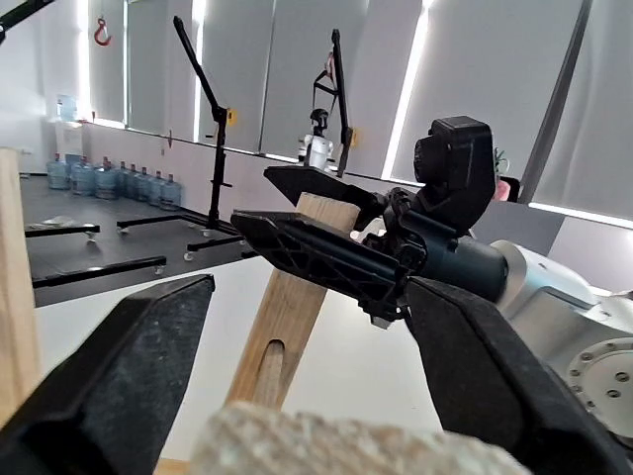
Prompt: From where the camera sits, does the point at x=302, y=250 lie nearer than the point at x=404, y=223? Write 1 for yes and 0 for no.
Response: 1

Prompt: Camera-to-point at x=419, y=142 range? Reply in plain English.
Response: The point at x=419, y=142 is at a depth of 15 centimetres.

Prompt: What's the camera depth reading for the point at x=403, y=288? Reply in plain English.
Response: The camera is separated from the point at x=403, y=288 by 14 centimetres.

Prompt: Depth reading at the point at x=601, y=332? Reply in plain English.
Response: The z-distance from the camera to the point at x=601, y=332 is 15 centimetres.

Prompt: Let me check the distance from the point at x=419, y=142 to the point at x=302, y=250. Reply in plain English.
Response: The real-world distance between the point at x=419, y=142 and the point at x=302, y=250 is approximately 8 centimetres.

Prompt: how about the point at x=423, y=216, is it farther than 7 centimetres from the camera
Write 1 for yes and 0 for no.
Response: 1

